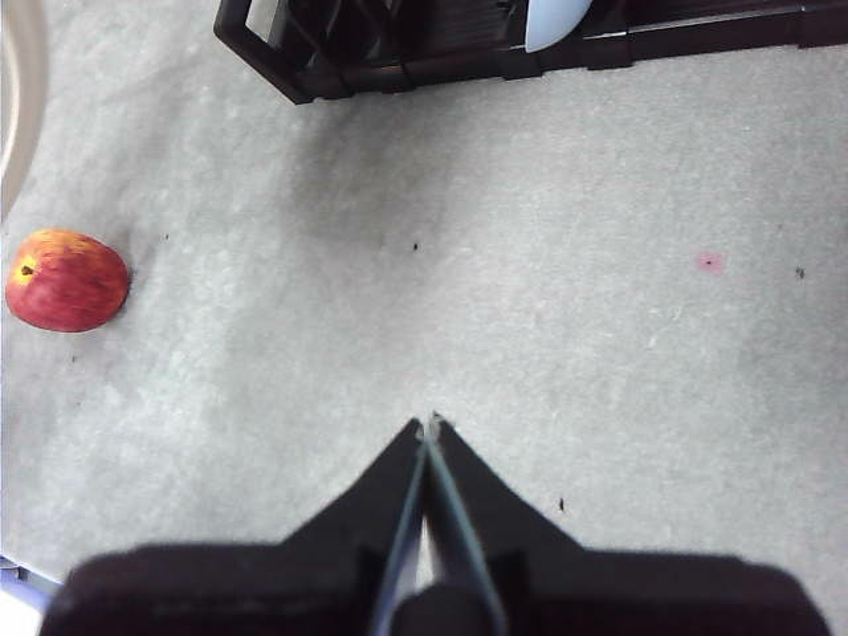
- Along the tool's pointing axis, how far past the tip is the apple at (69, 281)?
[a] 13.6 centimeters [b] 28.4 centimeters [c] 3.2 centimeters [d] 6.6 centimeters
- b
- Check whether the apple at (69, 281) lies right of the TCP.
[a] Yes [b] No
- b
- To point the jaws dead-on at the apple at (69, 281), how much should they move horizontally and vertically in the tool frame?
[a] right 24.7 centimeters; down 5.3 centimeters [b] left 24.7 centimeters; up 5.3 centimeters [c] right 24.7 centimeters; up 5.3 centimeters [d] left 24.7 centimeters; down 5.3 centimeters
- d
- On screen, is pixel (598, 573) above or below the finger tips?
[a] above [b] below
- b
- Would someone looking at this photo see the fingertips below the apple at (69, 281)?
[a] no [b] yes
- b
